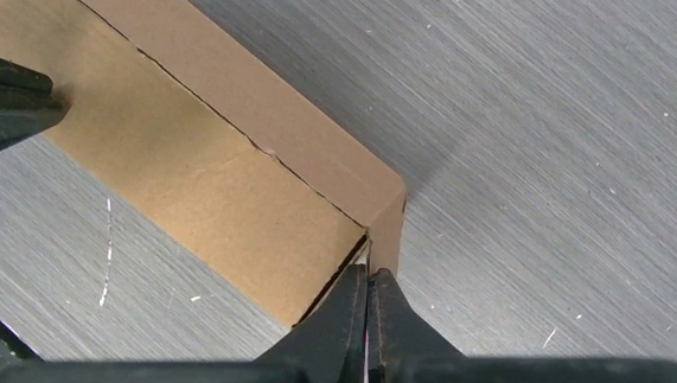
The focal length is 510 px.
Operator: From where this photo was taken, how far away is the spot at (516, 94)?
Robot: roughly 35.4 centimetres
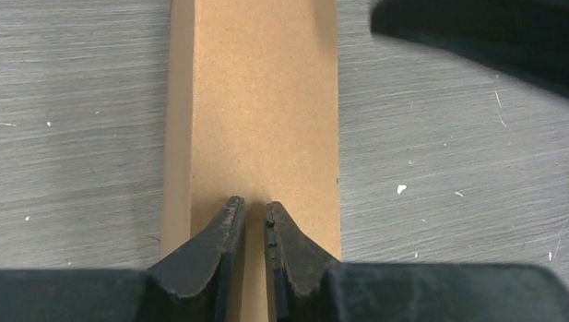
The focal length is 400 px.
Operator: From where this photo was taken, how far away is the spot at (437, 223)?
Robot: roughly 39.0 centimetres
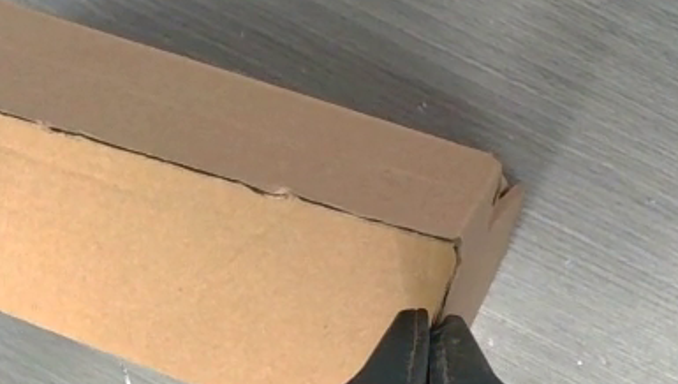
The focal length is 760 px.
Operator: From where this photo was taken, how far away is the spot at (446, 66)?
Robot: roughly 36.4 centimetres
